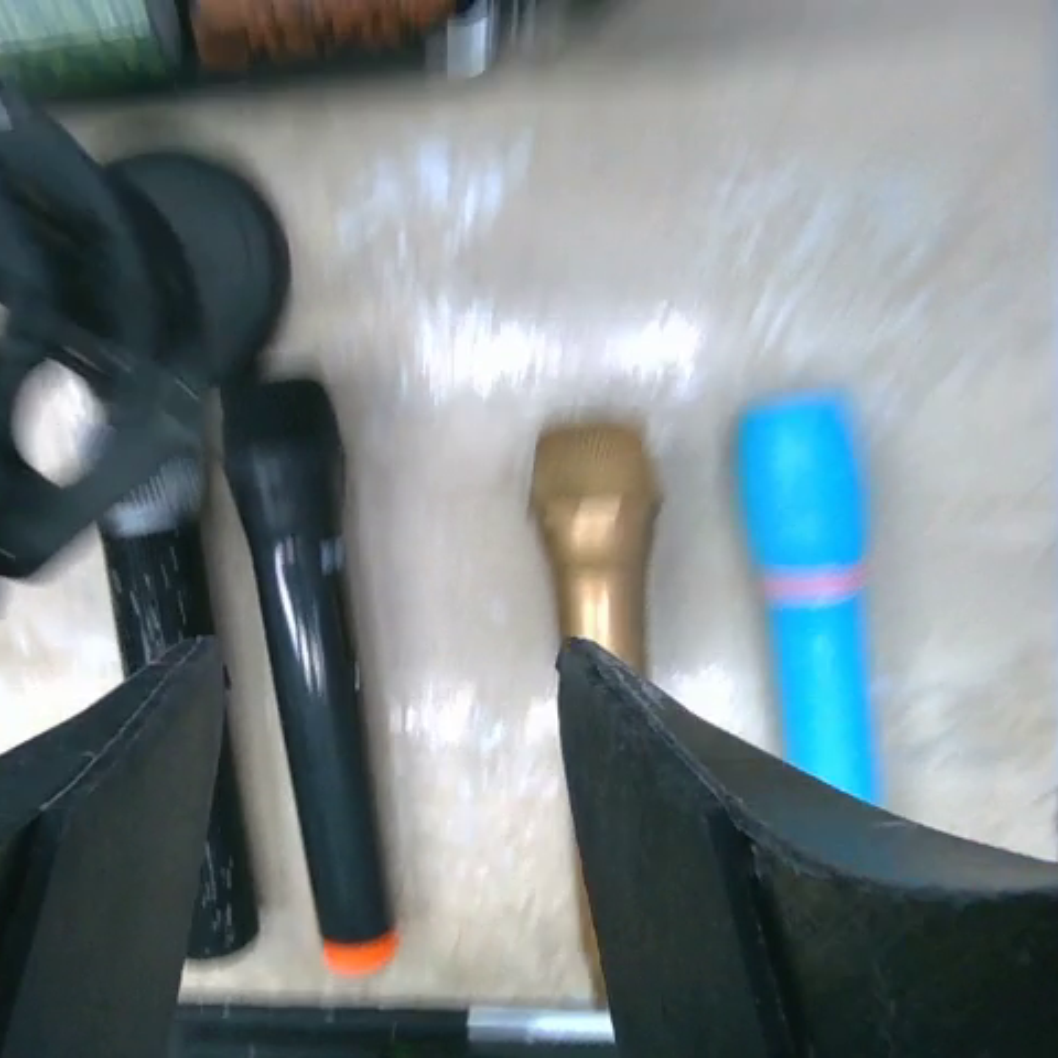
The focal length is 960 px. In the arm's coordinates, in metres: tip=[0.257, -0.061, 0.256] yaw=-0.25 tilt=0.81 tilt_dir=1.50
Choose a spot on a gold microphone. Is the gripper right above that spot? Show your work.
Gold microphone: pixel (594, 472)
Going straight down, the gripper lands at: (495, 593)
Error right in the image ≈ 0.039 m
Error up in the image ≈ 0.047 m
Image right, in the arm's axes = (cos(yaw), sin(yaw)) = (cos(-0.25), sin(-0.25)) = (0.969, -0.247)
Image up, in the arm's axes = (-sin(yaw), cos(yaw)) = (0.247, 0.969)
Move = error right × image right + error up × image up = 0.039 × (0.969, -0.247) + 0.047 × (0.247, 0.969) = (0.049, 0.036) m
New position = tip + move = (0.257, -0.061) + (0.049, 0.036) = (0.306, -0.025) m
Distance to move = √(0.049² + 0.036²) = 0.061 m
Lined up (within 0.02 m)? 0.061 ≥ 0.02, so no
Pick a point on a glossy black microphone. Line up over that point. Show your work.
Glossy black microphone: pixel (166, 519)
Going straight down, the gripper lands at: (495, 593)
Error right in the image ≈ -0.124 m
Error up in the image ≈ 0.030 m
Image right, in the arm's axes = (cos(yaw), sin(yaw)) = (cos(-0.25), sin(-0.25)) = (0.969, -0.247)
Image up, in the arm's axes = (-sin(yaw), cos(yaw)) = (0.247, 0.969)
Move = error right × image right + error up × image up = -0.124 × (0.969, -0.247) + 0.030 × (0.247, 0.969) = (-0.113, 0.060) m
New position = tip + move = (0.257, -0.061) + (-0.113, 0.060) = (0.144, -0.001) m
Distance to move = √((-0.113)² + 0.060²) = 0.128 m
Lined up to begin with (within 0.02 m)? 0.128 ≥ 0.02, so no
